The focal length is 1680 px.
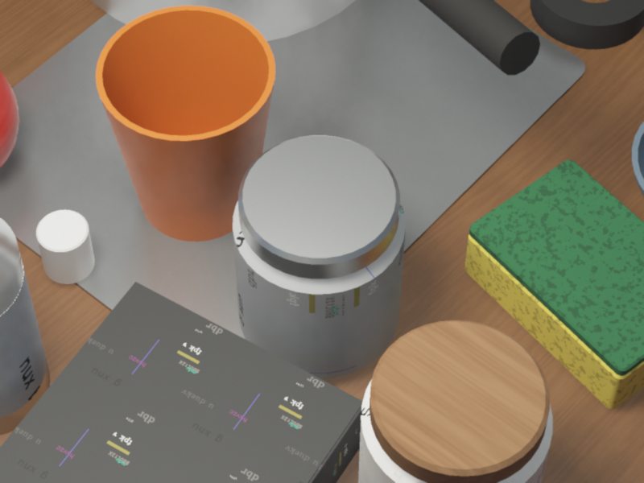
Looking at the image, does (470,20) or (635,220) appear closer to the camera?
(470,20)

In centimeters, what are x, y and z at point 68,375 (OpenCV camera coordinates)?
(-11.3, 6.0, 75.5)

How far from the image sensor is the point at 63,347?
31.83 inches

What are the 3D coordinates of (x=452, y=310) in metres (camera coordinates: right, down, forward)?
(0.064, 0.034, 0.821)

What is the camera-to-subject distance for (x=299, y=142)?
2.476 feet

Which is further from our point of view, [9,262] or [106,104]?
[106,104]

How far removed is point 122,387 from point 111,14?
26.3cm

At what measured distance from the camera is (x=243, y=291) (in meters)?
0.77

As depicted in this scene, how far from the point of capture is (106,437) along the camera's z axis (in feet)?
2.42

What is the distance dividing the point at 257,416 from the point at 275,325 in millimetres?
44

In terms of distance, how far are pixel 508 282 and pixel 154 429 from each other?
0.18 metres

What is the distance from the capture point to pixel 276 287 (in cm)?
73.5

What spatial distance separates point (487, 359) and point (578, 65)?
0.27 m

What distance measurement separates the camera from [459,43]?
92.1 centimetres

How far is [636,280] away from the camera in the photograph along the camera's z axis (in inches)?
30.98

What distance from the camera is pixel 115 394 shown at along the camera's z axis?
749 mm

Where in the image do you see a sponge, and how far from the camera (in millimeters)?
(570,276), 788 millimeters

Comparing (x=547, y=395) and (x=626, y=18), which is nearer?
(x=547, y=395)
